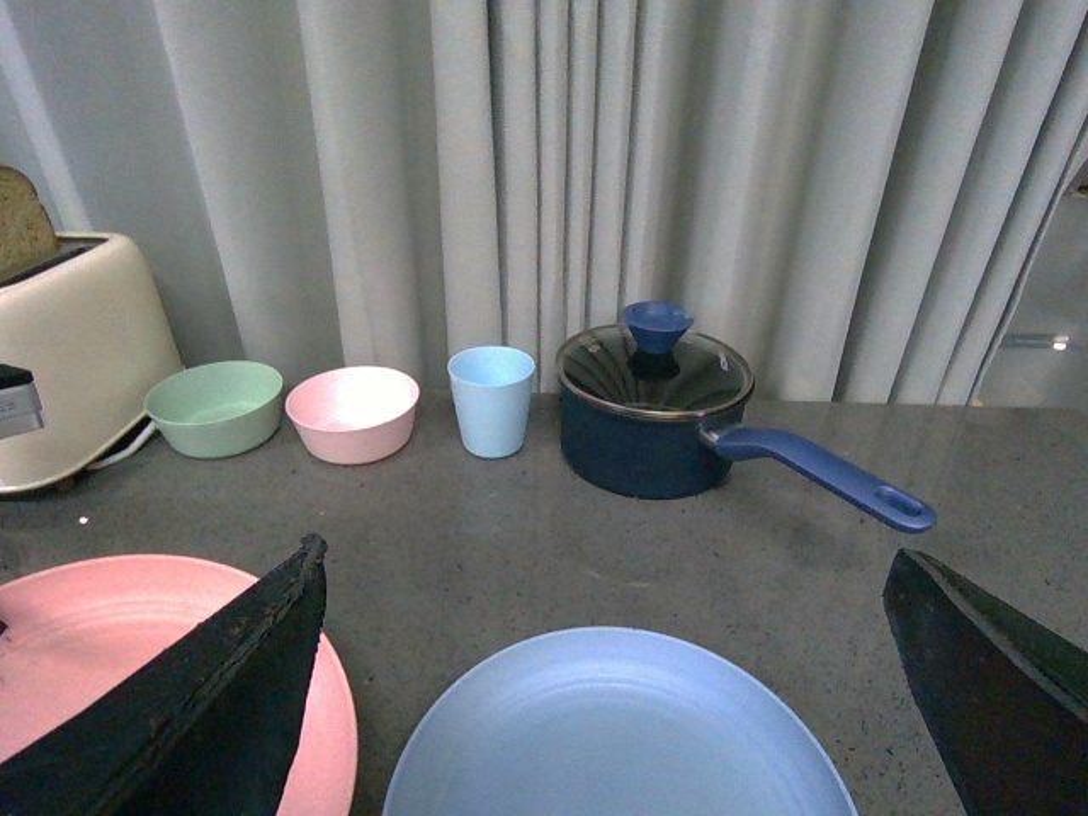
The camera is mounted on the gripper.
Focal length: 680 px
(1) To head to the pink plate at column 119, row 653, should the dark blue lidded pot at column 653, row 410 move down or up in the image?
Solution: Down
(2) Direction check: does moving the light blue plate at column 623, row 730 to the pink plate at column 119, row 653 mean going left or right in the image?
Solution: Left
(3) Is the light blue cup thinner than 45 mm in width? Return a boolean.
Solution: False
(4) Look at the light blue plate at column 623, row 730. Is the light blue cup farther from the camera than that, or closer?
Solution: Farther
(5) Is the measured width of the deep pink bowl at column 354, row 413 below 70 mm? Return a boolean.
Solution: False
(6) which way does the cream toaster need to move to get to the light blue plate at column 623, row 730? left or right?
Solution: Right
